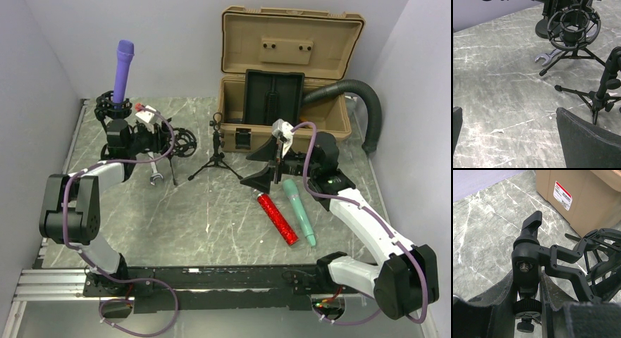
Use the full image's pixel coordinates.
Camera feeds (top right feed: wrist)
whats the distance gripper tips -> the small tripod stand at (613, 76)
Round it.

0.20 metres.

